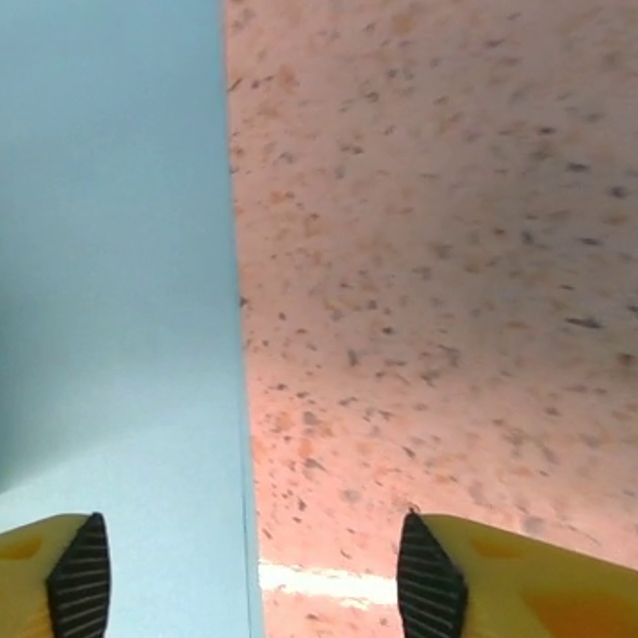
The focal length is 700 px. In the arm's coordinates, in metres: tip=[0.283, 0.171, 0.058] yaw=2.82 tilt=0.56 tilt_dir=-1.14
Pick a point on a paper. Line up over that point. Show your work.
Paper: pixel (36, 132)
Going straight down, the gripper lands at: (353, 448)
Offset right in the picture ≈ -0.074 m
Offset up in the picture ≈ 0.068 m
Picture right, in the arm's axes = (cos(yaw), sin(yaw)) = (cos(2.82), sin(2.82)) = (-0.949, 0.316)
Picture up, in the arm's axes = (-sin(yaw), cos(yaw)) = (-0.316, -0.949)
Move = offset right × picture right + offset up × picture up = -0.074 × (-0.949, 0.316) + 0.068 × (-0.316, -0.949) = (0.049, -0.088) m
Target = tip + move = (0.283, 0.171) + (0.049, -0.088) = (0.332, 0.083) m
Length of the move = √(0.049² + (-0.088)²) = 0.101 m
Lined up already (within 0.02 m)? 0.101 ≥ 0.02, so no
